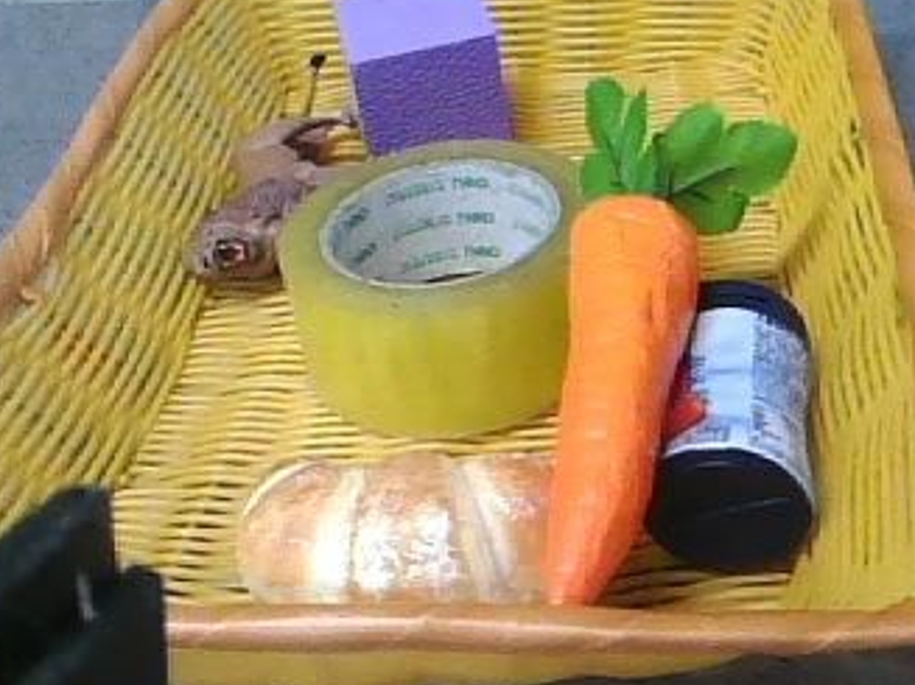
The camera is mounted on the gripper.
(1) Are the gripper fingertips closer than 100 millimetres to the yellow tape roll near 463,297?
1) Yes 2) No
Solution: 2
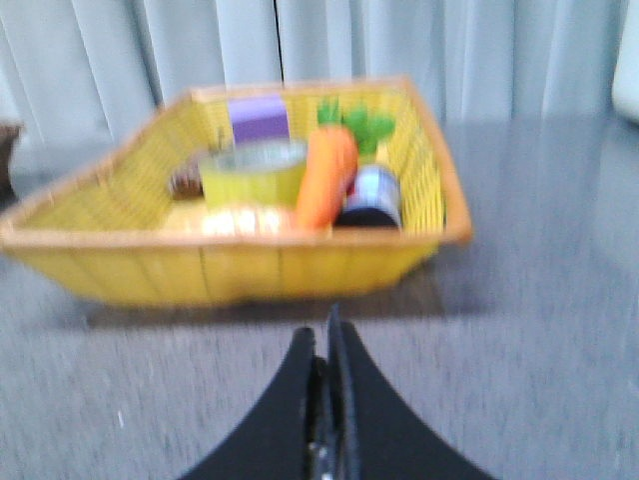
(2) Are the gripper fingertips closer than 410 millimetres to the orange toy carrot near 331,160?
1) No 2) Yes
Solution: 2
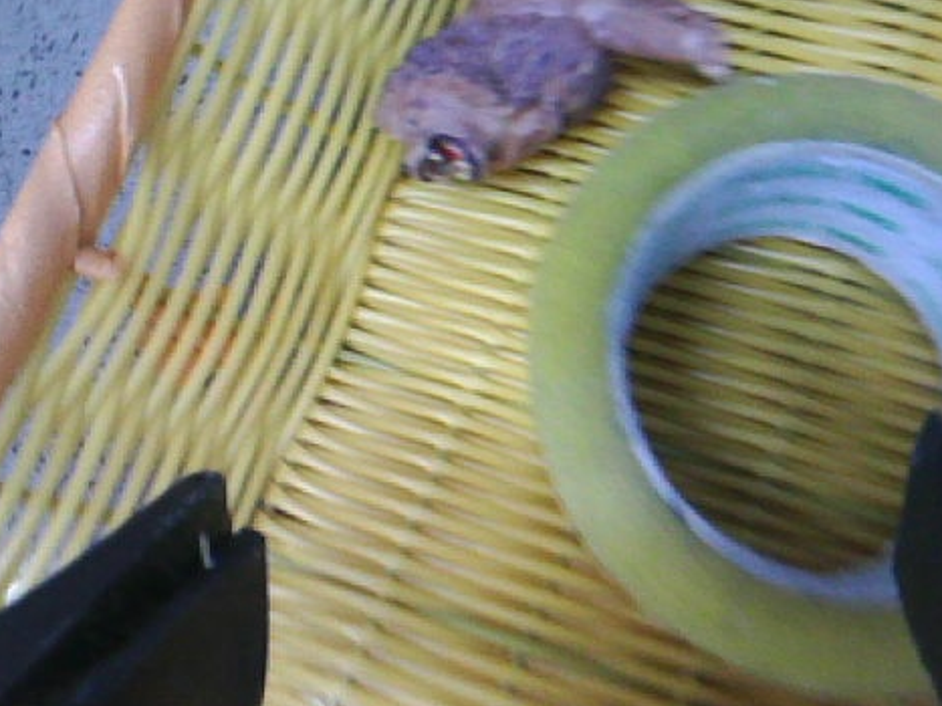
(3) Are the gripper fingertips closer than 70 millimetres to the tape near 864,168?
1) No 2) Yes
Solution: 1
